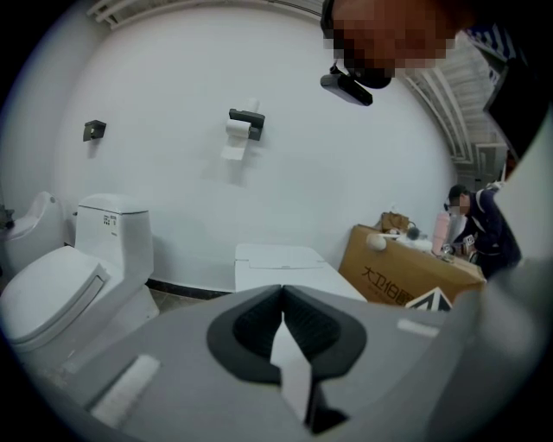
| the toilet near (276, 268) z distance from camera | 17.7 in |
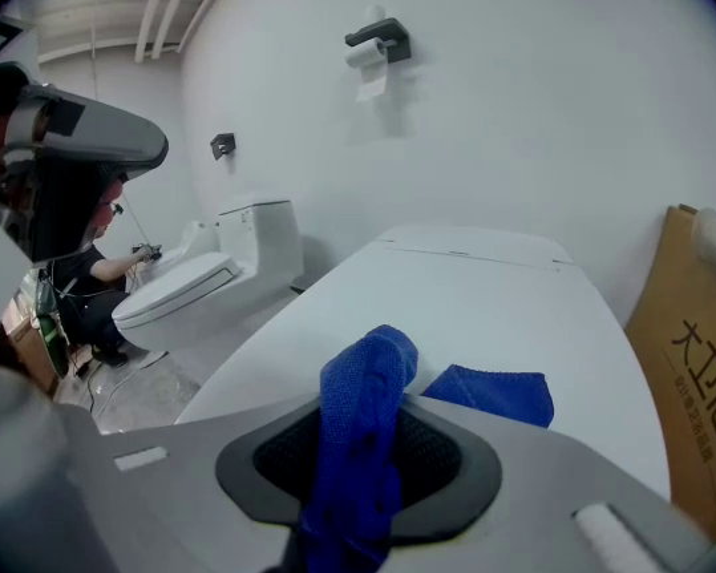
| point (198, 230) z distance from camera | 47.9 in |
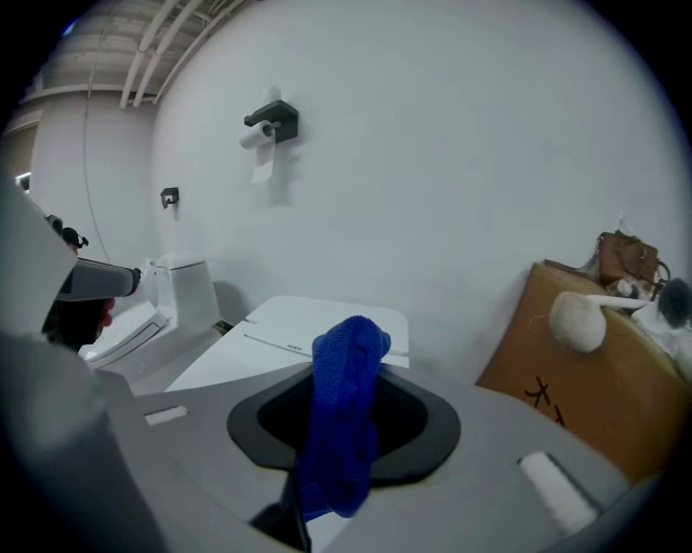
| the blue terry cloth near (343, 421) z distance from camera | 2.8 in |
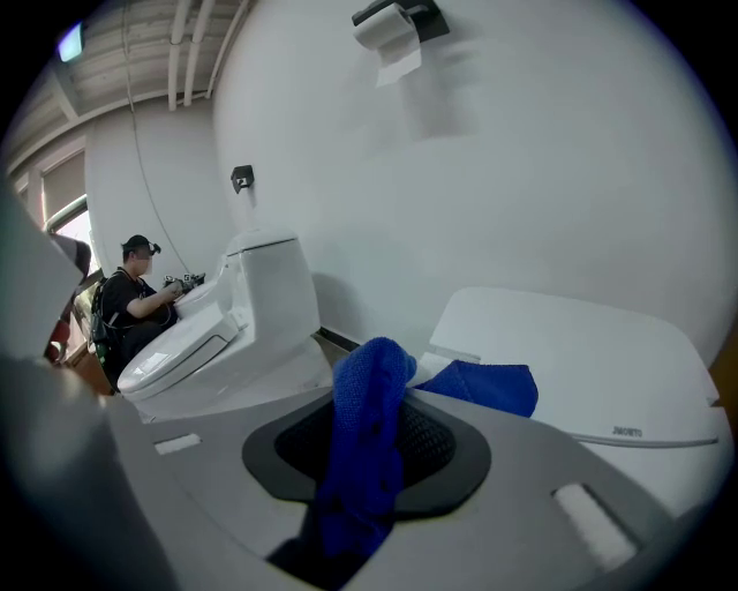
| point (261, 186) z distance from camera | 31.3 in |
